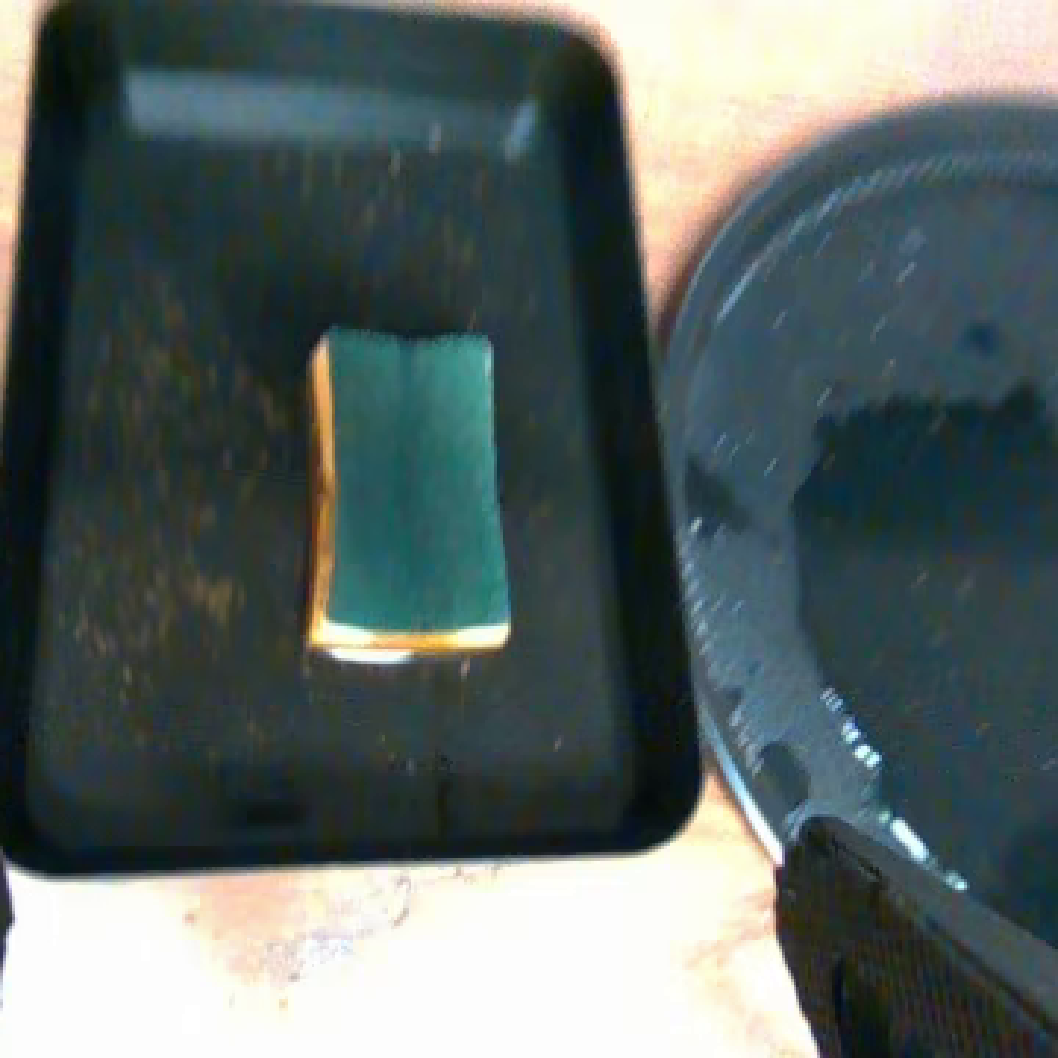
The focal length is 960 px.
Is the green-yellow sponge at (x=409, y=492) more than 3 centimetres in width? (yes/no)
yes
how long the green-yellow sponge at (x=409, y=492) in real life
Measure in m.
Around 0.095 metres, longest side.
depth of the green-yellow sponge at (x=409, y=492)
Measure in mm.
The camera is 271 millimetres from the green-yellow sponge at (x=409, y=492).
